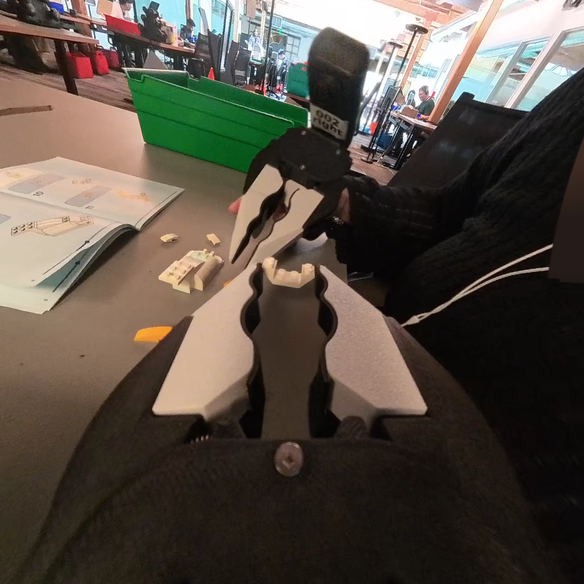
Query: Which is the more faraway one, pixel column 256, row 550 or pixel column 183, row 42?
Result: pixel column 183, row 42
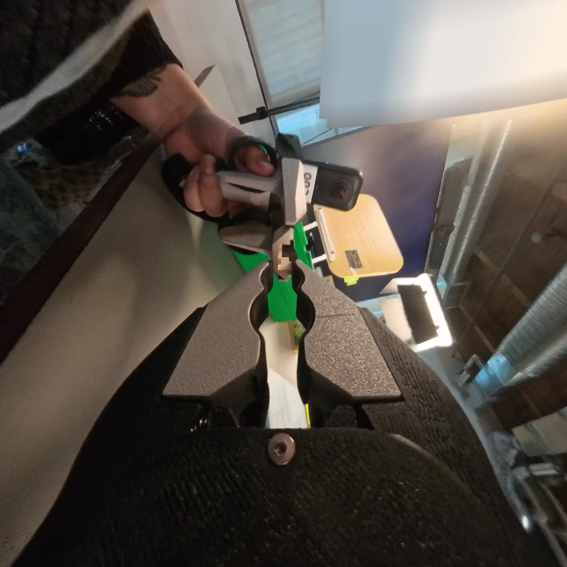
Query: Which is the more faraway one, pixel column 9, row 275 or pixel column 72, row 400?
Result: pixel column 9, row 275
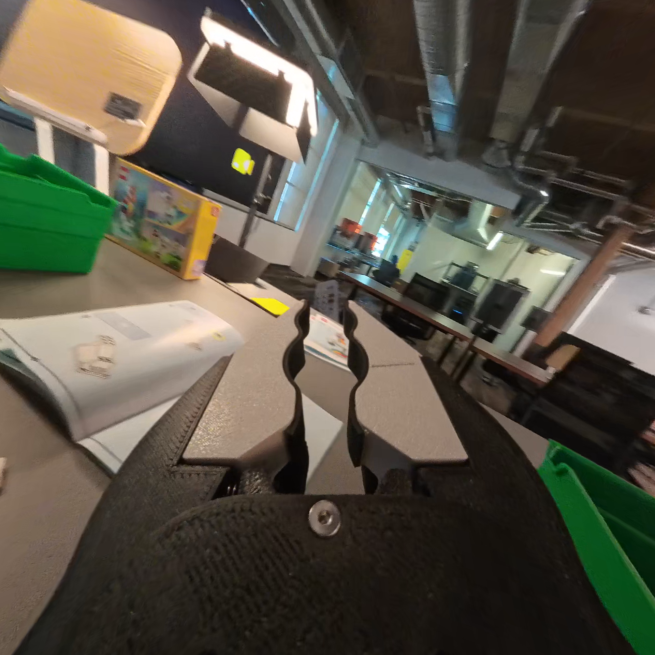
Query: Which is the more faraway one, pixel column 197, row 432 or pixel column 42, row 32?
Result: pixel column 42, row 32
